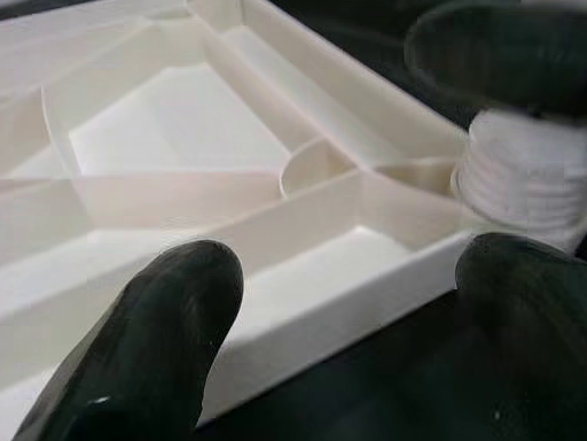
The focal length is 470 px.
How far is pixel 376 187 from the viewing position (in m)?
0.200

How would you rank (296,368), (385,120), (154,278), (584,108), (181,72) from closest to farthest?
(154,278) → (584,108) → (296,368) → (385,120) → (181,72)

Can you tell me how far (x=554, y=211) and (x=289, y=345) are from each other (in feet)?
0.337

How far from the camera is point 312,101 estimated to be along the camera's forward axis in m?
0.311

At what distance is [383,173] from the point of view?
0.201 meters

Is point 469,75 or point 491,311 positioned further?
point 469,75

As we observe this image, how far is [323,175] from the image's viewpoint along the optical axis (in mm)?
221

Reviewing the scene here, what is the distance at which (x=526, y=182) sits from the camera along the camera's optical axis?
15.9 cm

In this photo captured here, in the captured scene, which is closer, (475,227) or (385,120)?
(475,227)

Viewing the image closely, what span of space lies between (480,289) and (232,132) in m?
0.223

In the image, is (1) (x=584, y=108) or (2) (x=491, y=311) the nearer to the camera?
(2) (x=491, y=311)

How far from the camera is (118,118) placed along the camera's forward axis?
0.318 metres

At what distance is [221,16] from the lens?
0.404 metres

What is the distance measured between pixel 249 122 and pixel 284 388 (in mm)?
181

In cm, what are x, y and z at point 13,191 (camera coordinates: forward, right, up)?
(21.1, -12.1, 1.3)

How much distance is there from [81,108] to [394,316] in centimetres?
24.8

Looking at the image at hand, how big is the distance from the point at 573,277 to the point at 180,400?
0.062 m

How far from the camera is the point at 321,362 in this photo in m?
0.173

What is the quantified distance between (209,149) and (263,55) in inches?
5.17

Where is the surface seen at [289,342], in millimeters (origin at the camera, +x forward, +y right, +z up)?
(154, -1, -40)

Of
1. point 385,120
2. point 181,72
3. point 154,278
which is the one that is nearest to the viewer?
point 154,278

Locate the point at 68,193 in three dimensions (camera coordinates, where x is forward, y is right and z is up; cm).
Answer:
(21.9, -10.2, 1.2)

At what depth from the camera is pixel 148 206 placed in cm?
22.1
